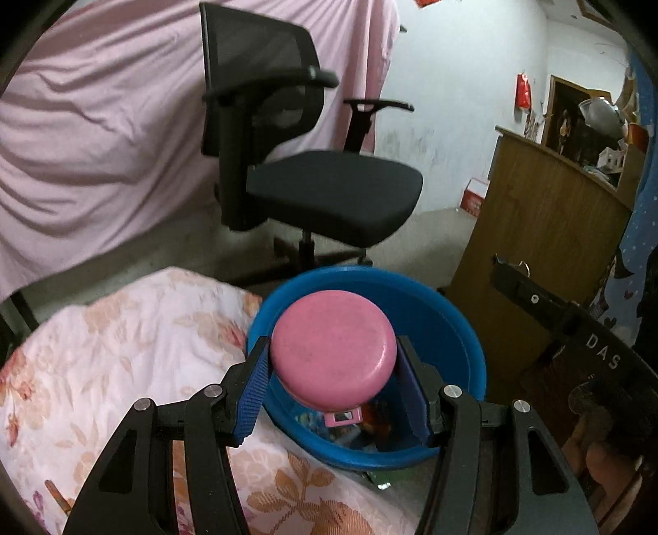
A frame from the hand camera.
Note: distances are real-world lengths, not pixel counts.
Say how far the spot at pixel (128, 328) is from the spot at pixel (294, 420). Approx. 17.6 cm.
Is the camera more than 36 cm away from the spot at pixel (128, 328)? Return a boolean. False
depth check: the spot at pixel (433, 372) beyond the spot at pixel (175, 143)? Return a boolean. False
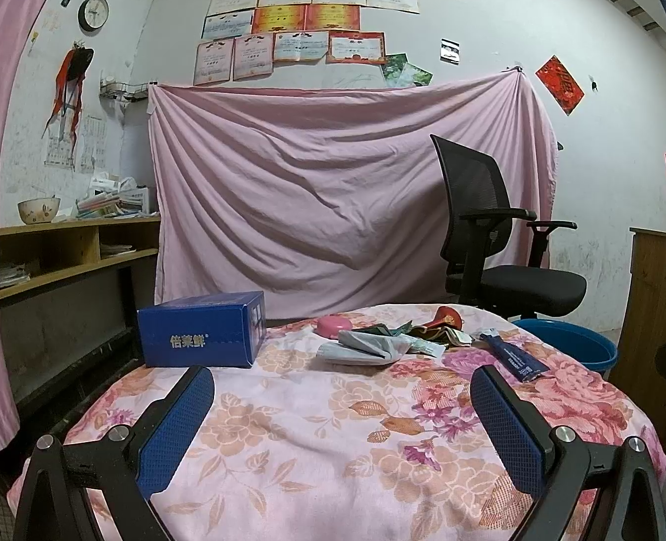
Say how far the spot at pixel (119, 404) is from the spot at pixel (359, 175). Approx. 120.0 cm.
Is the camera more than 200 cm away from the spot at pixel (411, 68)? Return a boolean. False
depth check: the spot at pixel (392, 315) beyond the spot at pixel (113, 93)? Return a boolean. False
